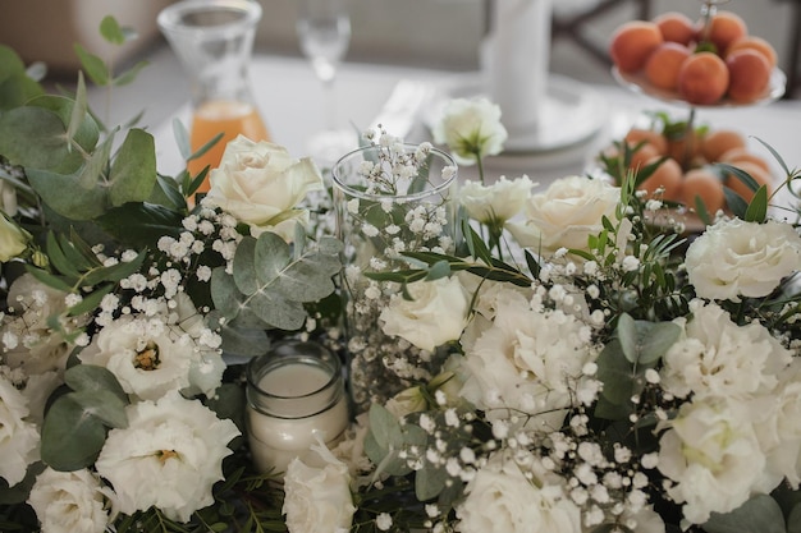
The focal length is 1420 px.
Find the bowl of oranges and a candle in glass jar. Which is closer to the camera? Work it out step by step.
Bowl of oranges: at (696, 60), depth ≈ 149.6 cm
Candle in glass jar: at (293, 403), depth ≈ 110.2 cm
Compare the depths: 110.2 < 149.6
Closer to the camera: candle in glass jar
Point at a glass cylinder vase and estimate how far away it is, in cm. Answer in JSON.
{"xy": [378, 243], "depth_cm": 108.6}
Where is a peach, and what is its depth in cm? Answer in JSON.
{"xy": [634, 44], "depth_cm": 156.7}
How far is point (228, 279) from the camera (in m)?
1.073
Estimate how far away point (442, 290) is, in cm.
102.8
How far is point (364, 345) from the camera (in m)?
1.109
